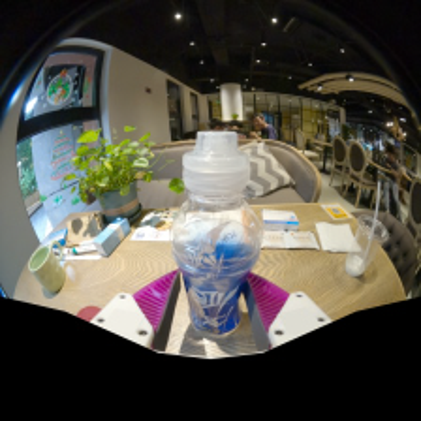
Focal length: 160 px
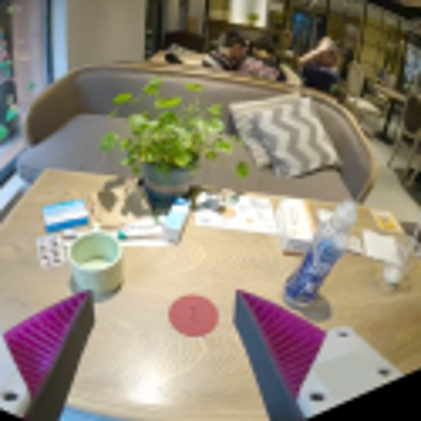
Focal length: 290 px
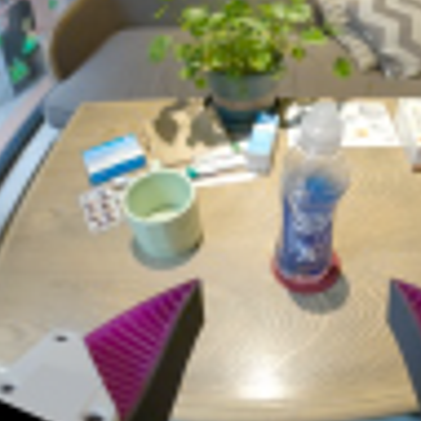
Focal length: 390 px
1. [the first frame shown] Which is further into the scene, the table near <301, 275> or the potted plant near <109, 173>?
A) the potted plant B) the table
A)
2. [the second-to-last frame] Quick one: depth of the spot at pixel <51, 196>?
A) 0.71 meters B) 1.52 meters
A)
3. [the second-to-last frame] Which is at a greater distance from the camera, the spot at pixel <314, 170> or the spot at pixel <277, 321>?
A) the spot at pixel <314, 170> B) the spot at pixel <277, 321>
A)
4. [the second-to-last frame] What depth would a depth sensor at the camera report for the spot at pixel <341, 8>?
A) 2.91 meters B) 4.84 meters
B)
